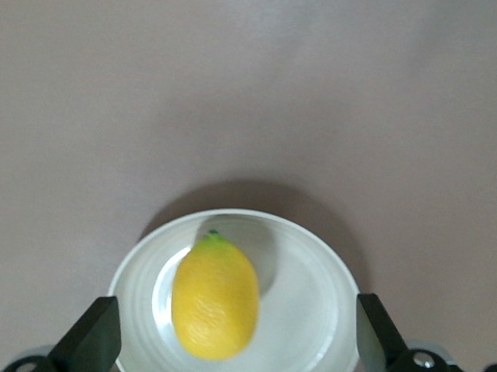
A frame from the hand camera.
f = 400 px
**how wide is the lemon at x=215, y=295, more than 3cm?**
yes

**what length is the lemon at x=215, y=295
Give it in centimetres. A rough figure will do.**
8cm.

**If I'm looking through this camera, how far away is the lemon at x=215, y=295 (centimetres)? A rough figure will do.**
Somewhere near 26cm.

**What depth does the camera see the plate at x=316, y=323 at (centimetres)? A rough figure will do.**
It's roughly 32cm from the lens.

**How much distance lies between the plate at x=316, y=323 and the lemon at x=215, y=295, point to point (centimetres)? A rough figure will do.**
About 10cm, straight-line.

